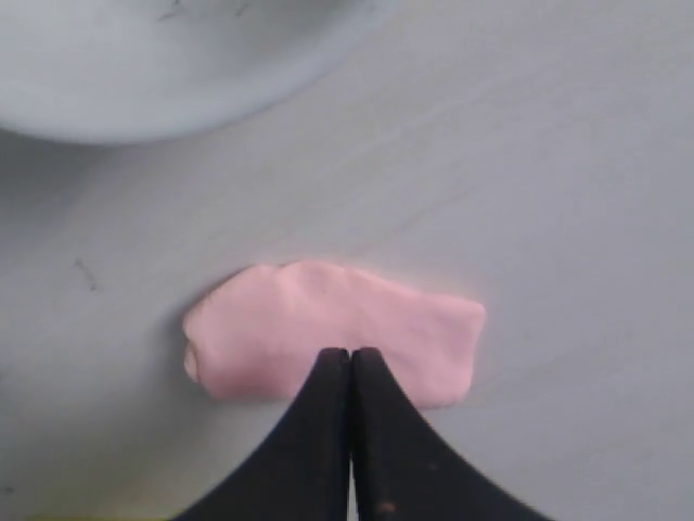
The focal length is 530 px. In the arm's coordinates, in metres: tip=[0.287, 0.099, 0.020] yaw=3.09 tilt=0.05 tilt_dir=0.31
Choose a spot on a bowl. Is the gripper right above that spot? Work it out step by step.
Bowl: pixel (162, 65)
Going straight down, the gripper lands at: (354, 326)
Offset right in the picture ~ -0.042 m
Offset up in the picture ~ 0.068 m
Picture right, in the arm's axes = (cos(yaw), sin(yaw)) = (cos(3.09), sin(3.09)) = (-0.999, 0.052)
Picture up, in the arm's axes = (-sin(yaw), cos(yaw)) = (-0.052, -0.999)
Move = offset right * picture right + offset up * picture up = -0.042 * (-0.999, 0.052) + 0.068 * (-0.052, -0.999) = (0.038, -0.070) m
Target = tip + move = (0.287, 0.099) + (0.038, -0.070) = (0.325, 0.029) m
Length of the move = sqrt(0.038**2 + (-0.070)**2) = 0.080 m
Lined up (within 0.02 m)? 0.080 >= 0.02, so no
